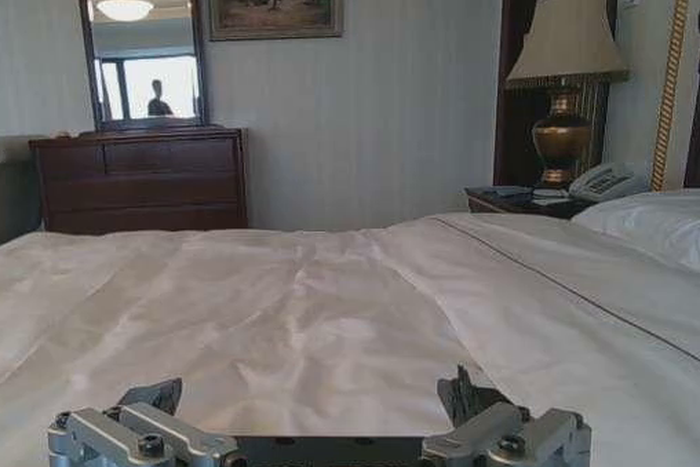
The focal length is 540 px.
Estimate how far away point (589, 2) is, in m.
1.938
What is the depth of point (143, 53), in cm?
323.5
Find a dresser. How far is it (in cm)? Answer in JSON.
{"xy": [168, 178], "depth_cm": 298.1}
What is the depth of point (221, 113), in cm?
336.0
